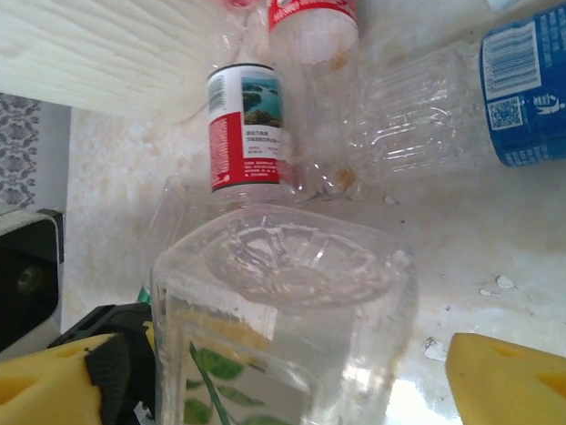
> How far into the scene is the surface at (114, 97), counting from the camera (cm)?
Around 32.5cm.
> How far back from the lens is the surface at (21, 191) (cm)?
65.0cm or so.
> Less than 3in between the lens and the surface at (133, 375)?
No
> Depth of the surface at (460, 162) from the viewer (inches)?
Somewhere near 8.3in.
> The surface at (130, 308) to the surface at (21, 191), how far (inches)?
Approximately 24.9in.
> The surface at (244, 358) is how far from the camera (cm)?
Maybe 14.7cm.
